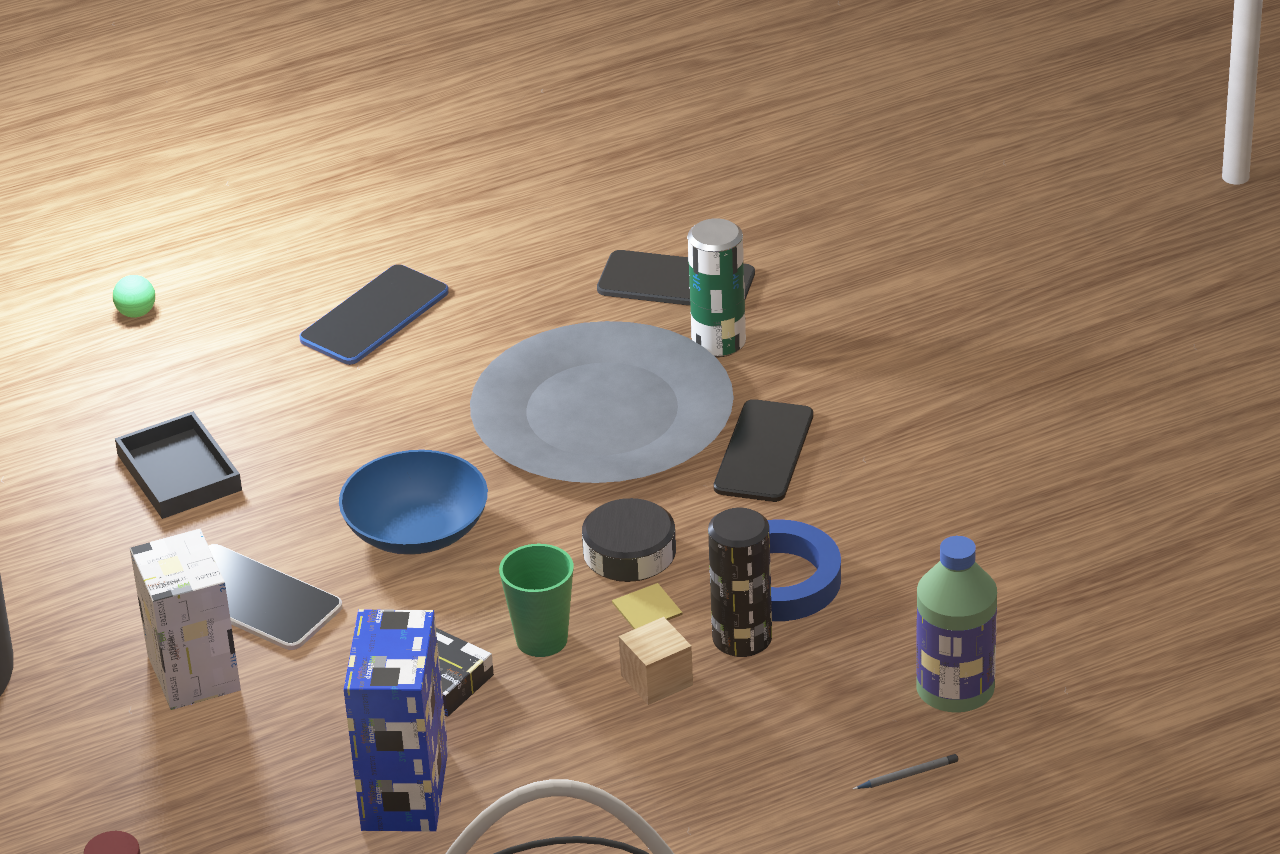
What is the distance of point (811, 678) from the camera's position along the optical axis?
3149mm

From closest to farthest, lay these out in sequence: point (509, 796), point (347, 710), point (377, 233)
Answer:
point (509, 796), point (347, 710), point (377, 233)

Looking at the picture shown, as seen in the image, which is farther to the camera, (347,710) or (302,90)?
(302,90)

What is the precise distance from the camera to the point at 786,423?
134.68 inches

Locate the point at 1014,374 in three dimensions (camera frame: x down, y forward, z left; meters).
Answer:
(-0.051, 3.480, -0.362)

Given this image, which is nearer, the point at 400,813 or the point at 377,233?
the point at 400,813

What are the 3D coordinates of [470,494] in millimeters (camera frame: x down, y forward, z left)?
(63, 3340, 157)

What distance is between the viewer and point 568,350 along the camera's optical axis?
3523 millimetres

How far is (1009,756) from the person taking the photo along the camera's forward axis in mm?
3062

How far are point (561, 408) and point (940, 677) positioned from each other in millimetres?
552

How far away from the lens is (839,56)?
12.931 ft

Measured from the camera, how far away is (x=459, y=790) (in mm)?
3057

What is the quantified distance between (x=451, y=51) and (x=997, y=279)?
73.2 cm

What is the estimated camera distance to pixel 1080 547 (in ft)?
10.739

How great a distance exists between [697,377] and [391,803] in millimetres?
655

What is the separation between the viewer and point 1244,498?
3.318 metres

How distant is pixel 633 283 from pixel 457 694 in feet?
2.066
